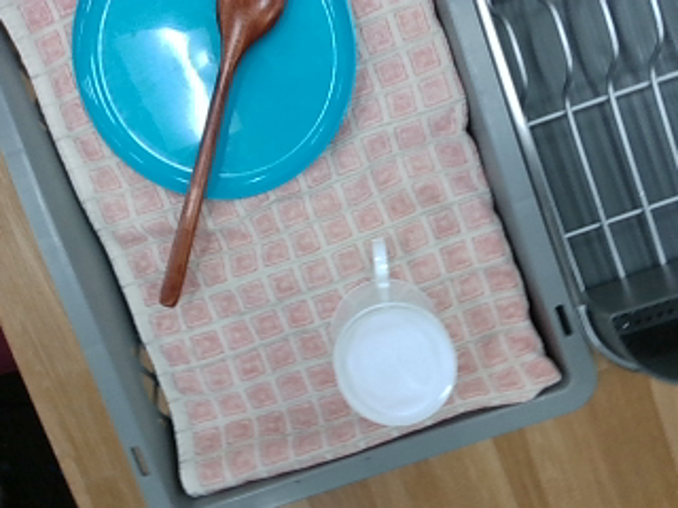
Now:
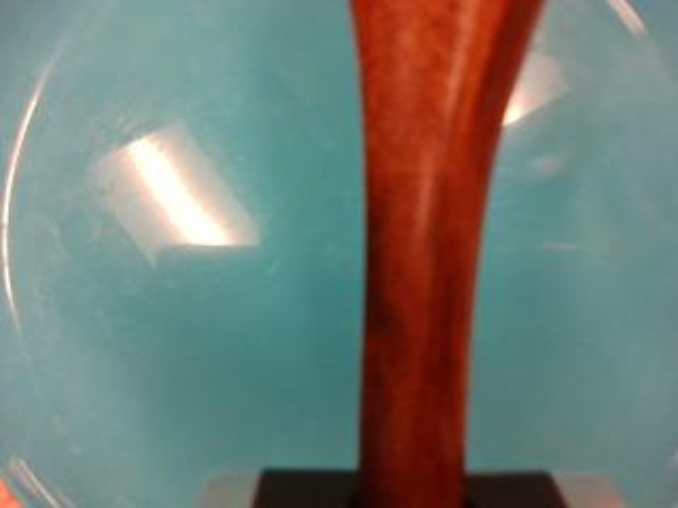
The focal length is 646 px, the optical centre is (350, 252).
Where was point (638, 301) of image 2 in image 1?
[315, 89]
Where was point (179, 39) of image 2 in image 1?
out of view
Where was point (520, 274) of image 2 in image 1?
[275, 72]
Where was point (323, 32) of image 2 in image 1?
out of view
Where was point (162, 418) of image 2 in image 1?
[145, 102]
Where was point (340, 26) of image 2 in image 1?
out of view
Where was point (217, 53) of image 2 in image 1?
out of view
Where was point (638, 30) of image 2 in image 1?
out of view
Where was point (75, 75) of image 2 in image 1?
out of view
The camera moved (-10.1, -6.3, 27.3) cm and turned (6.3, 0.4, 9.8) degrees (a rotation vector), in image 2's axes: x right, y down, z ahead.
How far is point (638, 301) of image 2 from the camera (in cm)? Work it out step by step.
In image 1: (315, 89)
Lens distortion: small
Without the rotation = (315, 89) rotated by (-6.3, -0.4, -9.8) degrees = (291, 171)
Disparity in x = 291 − 638 = -347 px
Pixels from centre = 291 − 350 = -59 px
Depth = (focal length × move right − pixels from centre × move ahead) ÷ disparity = (646 × (-10.1) − (-59) × 27.3) ÷ (-347) = (-6524.6 − (-1610.7)) ÷ (-347) = -4913.9 ÷ (-347) = 14.2 cm
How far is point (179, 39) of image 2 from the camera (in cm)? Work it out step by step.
In image 1: out of view, so can't triangulate
Estimated depth ≈ 13.9 cm
